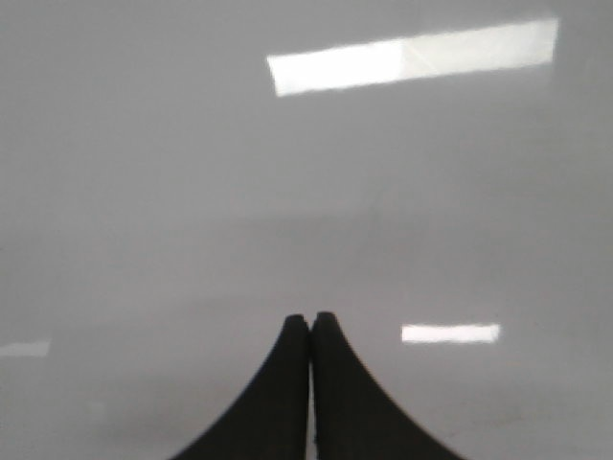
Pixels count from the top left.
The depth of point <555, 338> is 17 cm.
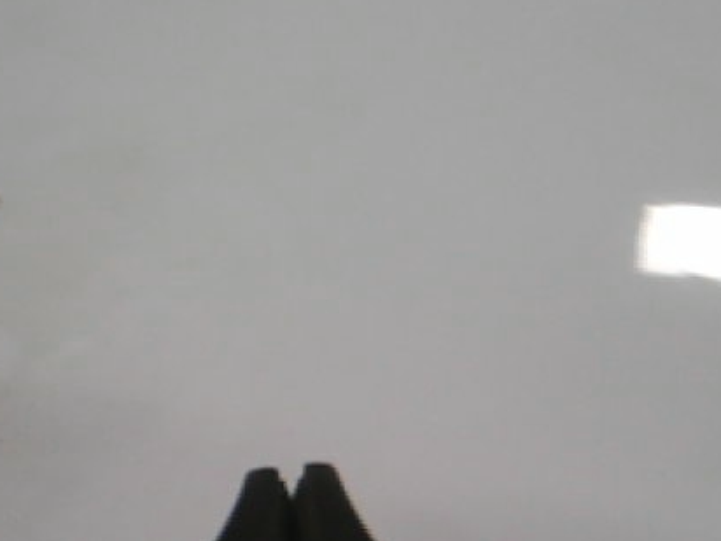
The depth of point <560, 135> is 24 cm.
